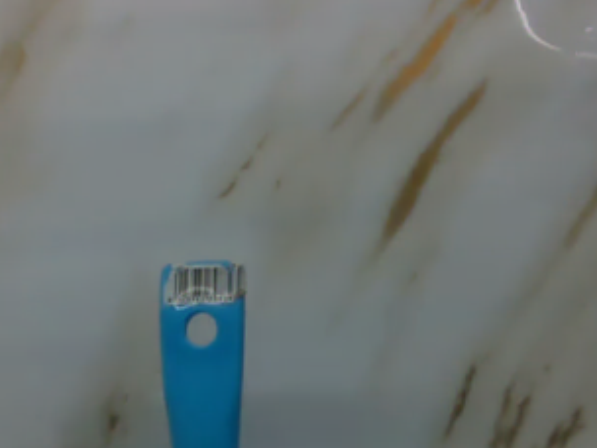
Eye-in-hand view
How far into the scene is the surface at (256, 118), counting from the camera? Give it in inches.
13.1 inches
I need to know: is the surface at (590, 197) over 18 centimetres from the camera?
yes
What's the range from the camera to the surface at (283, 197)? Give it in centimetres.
32.7 centimetres
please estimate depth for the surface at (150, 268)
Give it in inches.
12.5 inches
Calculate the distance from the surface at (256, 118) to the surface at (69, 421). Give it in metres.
0.129 metres
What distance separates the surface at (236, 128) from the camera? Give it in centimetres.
33.1 centimetres
